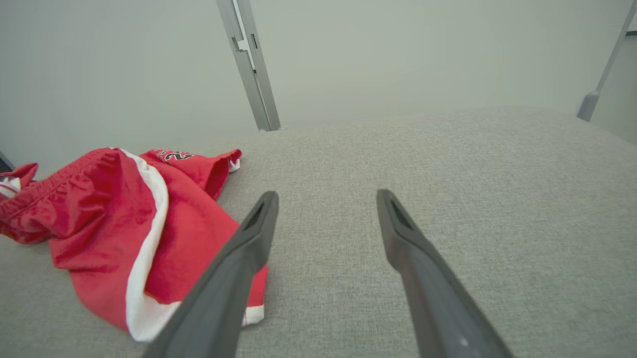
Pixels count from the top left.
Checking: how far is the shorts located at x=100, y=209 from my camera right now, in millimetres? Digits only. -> 239
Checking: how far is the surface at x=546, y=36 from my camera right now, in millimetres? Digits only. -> 613
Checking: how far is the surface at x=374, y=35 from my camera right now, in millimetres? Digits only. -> 627
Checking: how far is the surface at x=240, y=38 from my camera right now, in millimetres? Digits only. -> 638
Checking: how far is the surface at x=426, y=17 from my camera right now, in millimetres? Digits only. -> 601
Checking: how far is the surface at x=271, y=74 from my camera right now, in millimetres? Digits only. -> 691
